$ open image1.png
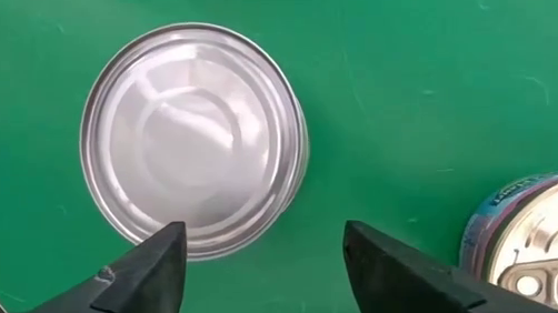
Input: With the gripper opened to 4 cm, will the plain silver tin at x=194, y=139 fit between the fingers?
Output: No.
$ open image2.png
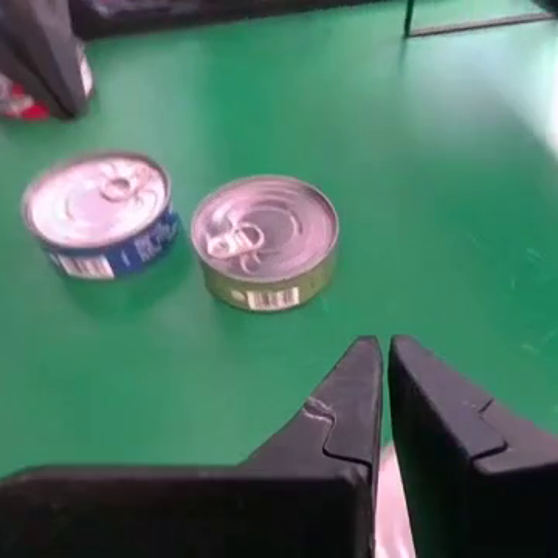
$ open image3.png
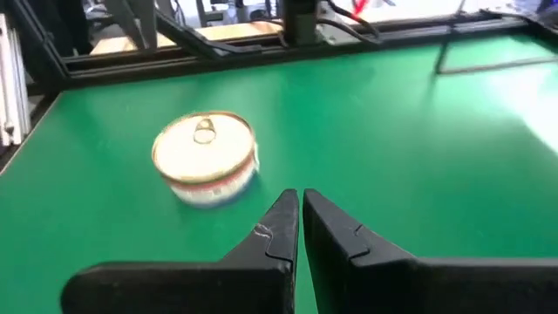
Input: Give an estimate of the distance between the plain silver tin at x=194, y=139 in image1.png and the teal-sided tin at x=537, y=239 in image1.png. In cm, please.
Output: 12.2 cm.
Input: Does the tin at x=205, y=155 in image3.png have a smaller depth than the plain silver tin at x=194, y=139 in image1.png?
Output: No.
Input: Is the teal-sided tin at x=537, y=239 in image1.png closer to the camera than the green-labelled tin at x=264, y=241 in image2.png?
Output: Yes.
